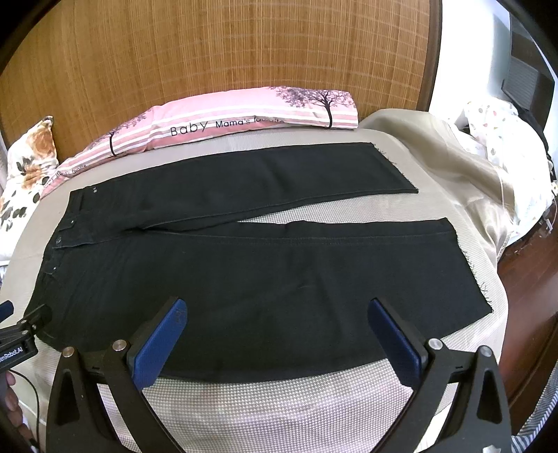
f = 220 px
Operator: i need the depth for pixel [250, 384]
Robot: ~16.6 cm.
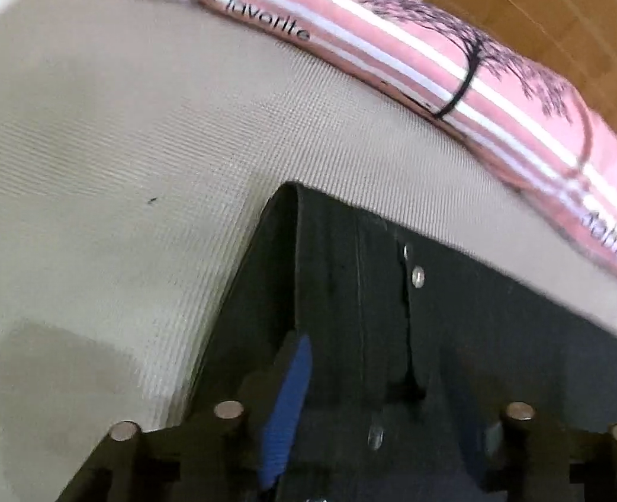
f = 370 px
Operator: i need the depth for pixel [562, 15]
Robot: ~28.4 cm.
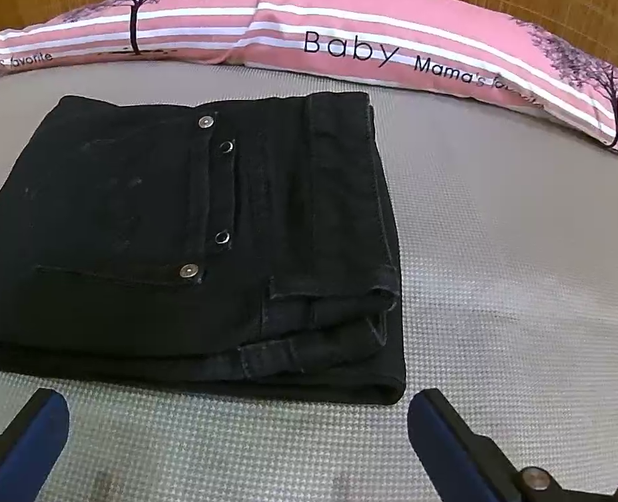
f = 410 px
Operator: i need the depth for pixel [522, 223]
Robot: ~29.5 cm.
